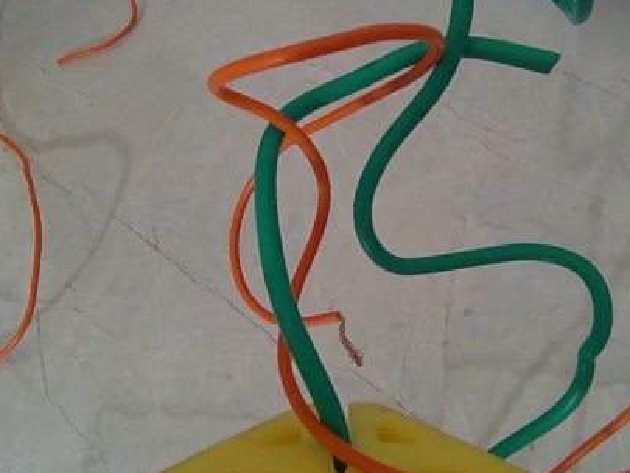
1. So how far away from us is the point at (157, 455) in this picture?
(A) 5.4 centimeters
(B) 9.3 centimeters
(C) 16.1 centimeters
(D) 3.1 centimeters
(C) 16.1 centimeters
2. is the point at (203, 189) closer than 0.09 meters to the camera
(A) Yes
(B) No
(B) No
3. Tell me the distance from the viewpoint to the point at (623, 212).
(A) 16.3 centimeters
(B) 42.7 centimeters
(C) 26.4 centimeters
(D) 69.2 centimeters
(A) 16.3 centimeters
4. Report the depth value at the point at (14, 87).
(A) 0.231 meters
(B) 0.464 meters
(A) 0.231 meters
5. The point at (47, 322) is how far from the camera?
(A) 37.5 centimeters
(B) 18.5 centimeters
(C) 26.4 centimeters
(B) 18.5 centimeters
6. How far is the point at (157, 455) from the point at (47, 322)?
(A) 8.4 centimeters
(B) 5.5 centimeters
(B) 5.5 centimeters
